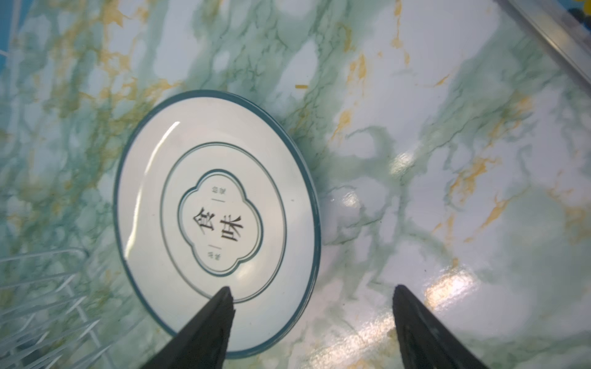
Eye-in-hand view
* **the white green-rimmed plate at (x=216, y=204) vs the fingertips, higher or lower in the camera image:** Higher.
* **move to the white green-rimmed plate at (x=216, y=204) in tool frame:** Left 71 millimeters, up 1 millimeter, forward 71 millimeters.
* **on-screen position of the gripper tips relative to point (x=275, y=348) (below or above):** Above.
